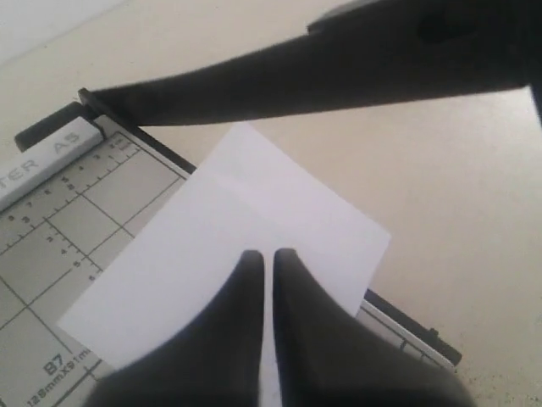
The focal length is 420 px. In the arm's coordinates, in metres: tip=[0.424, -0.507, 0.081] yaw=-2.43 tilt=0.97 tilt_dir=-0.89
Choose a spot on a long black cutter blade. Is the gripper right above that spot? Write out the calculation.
Long black cutter blade: at (338, 76)
Going straight down, the gripper lands at: (261, 373)
Error right in the picture ≈ 0.017 m
Error up in the picture ≈ 0.054 m
Picture right, in the arm's axes = (cos(yaw), sin(yaw)) = (cos(-2.43), sin(-2.43)) = (-0.757, -0.653)
Picture up, in the arm's axes = (-sin(yaw), cos(yaw)) = (0.653, -0.757)
Move = error right · picture right + error up · picture up = 0.017 · (-0.757, -0.653) + 0.054 · (0.653, -0.757) = (0.022, -0.052) m
New position = tip + move = (0.424, -0.507) + (0.022, -0.052) = (0.446, -0.559) m
Length of the move = √(0.022² + (-0.052)²) = 0.056 m
Lined up (within 0.02 m)? 0.056 ≥ 0.02, so no
